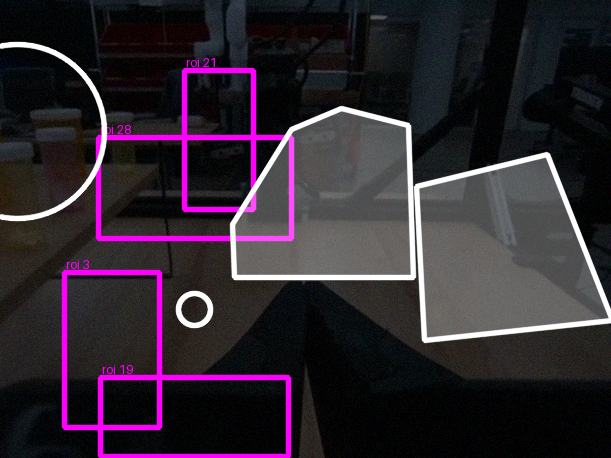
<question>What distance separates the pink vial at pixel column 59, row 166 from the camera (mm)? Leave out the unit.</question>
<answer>291</answer>
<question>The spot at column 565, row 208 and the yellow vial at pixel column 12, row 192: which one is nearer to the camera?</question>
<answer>yellow vial at pixel column 12, row 192</answer>
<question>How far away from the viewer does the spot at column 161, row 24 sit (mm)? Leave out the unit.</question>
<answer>4315</answer>
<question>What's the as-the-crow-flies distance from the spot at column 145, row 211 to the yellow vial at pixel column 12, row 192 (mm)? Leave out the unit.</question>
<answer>545</answer>
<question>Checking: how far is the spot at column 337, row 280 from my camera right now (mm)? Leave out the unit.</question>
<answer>542</answer>
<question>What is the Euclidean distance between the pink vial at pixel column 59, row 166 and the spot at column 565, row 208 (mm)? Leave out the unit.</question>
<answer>869</answer>
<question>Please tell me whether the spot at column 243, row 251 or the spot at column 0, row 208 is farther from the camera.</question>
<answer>spot at column 243, row 251</answer>
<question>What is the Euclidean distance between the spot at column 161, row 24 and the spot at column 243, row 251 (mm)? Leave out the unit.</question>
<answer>4563</answer>
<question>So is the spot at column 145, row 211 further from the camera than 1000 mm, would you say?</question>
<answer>No</answer>
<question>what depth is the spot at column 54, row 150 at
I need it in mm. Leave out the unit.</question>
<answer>285</answer>
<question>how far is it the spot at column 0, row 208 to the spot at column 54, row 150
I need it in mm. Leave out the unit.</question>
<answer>76</answer>
